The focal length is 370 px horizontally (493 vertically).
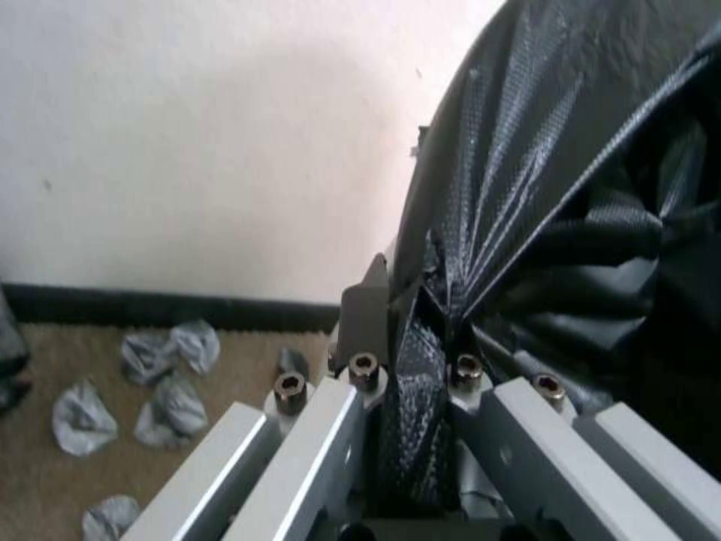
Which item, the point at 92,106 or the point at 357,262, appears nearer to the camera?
the point at 92,106

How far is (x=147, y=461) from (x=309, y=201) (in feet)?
0.921

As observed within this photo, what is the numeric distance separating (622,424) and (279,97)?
0.982ft

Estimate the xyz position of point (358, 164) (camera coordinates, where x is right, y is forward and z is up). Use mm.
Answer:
(-5, 388, 86)

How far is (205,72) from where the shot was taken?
283 millimetres

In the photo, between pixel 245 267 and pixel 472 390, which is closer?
pixel 472 390

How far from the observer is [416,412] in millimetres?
97

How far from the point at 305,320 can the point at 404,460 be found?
0.478m

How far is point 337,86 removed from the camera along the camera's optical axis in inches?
12.63

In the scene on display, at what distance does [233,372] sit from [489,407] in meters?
0.464

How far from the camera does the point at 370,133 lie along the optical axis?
36.4 centimetres

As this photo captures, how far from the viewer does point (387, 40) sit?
0.995ft

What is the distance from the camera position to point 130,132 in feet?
0.983

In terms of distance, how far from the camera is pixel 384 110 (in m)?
0.351

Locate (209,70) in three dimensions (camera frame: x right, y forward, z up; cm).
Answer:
(-11.9, 28.3, 11.8)

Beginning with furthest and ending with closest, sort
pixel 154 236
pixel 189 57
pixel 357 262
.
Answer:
pixel 357 262
pixel 154 236
pixel 189 57

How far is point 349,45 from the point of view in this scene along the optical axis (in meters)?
0.299

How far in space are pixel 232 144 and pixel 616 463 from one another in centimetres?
32.9

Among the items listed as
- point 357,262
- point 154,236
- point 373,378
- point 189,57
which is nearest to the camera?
point 373,378

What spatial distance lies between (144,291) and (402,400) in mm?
432

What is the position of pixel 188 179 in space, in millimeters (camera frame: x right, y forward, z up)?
(-165, 345, 66)

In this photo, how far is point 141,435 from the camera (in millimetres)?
413
